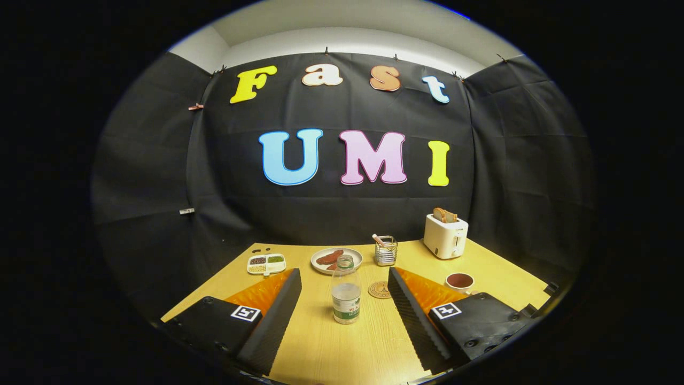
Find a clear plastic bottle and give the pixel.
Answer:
(346, 291)

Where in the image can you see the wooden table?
[342,348]

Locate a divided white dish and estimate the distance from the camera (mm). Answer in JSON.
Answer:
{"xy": [266, 264], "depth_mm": 525}

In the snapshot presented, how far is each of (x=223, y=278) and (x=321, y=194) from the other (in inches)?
23.20

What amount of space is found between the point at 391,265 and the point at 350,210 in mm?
361

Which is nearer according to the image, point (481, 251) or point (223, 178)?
point (481, 251)

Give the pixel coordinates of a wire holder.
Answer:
(386, 250)

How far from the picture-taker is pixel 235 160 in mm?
725

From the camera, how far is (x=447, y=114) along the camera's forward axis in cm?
95.9

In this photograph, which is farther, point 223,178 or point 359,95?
point 359,95

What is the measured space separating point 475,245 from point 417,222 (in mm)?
373

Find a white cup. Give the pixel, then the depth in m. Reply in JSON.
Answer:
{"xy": [460, 281], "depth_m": 0.327}

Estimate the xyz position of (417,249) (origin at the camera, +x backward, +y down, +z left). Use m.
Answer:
(-0.726, 0.260, -0.322)

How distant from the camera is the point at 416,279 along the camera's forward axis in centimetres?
11.2

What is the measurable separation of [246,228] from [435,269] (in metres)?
0.87

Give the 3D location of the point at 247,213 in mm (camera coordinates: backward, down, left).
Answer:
(-755, 74, 485)

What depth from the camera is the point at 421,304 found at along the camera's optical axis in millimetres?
79

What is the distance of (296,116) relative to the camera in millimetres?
770

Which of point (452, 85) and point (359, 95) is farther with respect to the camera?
point (452, 85)

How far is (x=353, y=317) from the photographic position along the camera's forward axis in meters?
0.28

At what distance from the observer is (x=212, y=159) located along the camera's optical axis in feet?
2.29

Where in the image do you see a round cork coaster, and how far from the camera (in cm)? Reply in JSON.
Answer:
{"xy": [380, 290], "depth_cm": 42.7}

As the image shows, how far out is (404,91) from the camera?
889 millimetres
